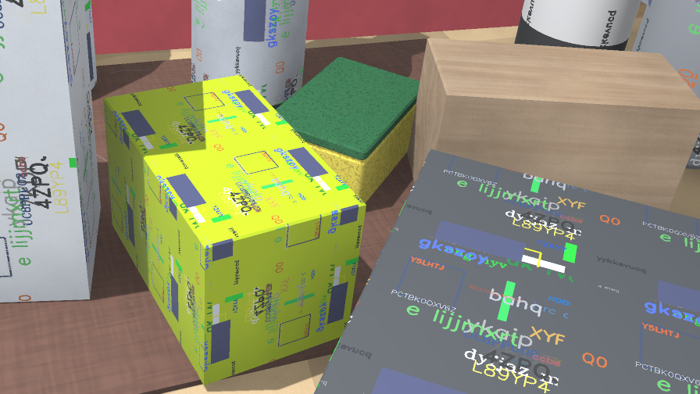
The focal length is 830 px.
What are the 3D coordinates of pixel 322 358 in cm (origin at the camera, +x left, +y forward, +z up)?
(1.2, 35.7, -6.9)

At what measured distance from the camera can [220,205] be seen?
0.313 metres

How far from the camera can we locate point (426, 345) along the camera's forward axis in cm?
28.9

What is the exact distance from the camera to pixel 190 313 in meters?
0.327

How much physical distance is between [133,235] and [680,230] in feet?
0.791

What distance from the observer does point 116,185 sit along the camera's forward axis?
0.384 m

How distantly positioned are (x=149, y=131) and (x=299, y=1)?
15.4 centimetres

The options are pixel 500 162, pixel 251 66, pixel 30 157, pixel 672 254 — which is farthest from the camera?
pixel 251 66

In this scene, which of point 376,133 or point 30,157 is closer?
point 30,157

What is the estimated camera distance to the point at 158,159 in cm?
33.3

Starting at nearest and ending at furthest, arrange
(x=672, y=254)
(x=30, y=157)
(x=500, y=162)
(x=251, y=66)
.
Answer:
(x=30, y=157), (x=672, y=254), (x=500, y=162), (x=251, y=66)

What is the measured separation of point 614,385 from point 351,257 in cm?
11.1

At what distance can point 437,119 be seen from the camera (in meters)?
0.415

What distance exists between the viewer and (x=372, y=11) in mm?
1005

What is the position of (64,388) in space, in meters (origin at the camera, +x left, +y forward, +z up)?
(0.111, 0.326, -0.075)

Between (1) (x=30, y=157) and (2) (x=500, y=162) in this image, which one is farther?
(2) (x=500, y=162)

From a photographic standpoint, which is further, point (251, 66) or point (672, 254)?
point (251, 66)

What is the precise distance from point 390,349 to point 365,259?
12.6 cm

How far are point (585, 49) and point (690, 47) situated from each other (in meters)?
0.068

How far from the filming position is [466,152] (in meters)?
0.419

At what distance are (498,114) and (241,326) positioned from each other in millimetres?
167

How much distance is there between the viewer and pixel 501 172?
38.5cm

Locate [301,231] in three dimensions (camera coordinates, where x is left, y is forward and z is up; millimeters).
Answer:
(18, 313, -13)
